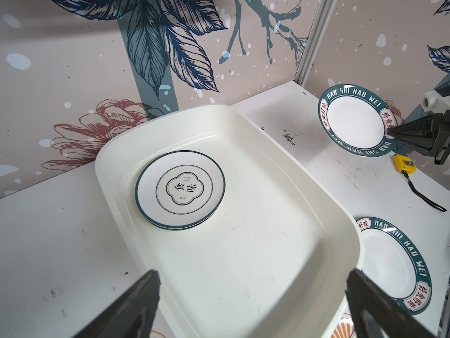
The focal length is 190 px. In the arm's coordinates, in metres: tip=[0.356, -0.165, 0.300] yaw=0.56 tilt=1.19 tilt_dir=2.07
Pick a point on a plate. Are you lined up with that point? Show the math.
Plate: pixel (355, 116)
Where the gripper would land if it went straight down: (223, 325)
Gap right in the image ≈ 0.258 m
Gap up in the image ≈ 0.348 m
Image right, in the arm's axes = (cos(yaw), sin(yaw)) = (cos(0.56), sin(0.56)) = (0.847, 0.531)
Image up, in the arm's axes = (-sin(yaw), cos(yaw)) = (-0.531, 0.847)
Move = gap right × image right + gap up × image up = 0.258 × (0.847, 0.531) + 0.348 × (-0.531, 0.847) = (0.034, 0.432) m
New position = tip + move = (0.356, -0.165) + (0.034, 0.432) = (0.390, 0.267) m
Length of the move = √(0.034² + 0.432²) = 0.433 m
Lined up (within 0.02 m)? 0.433 ≥ 0.02, so no
